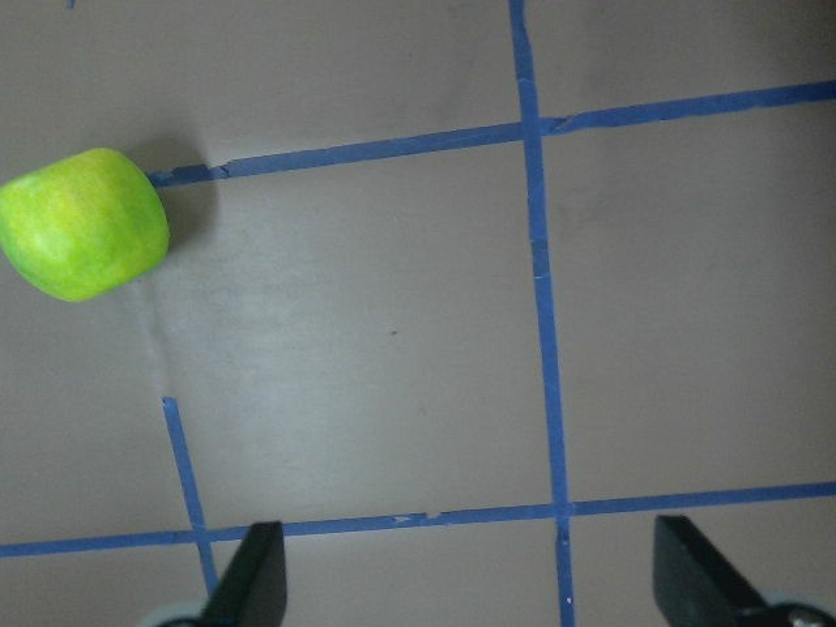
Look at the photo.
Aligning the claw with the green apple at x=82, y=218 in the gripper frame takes 179 millimetres to the left and 88 millimetres up.
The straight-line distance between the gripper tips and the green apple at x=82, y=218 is 249 millimetres.
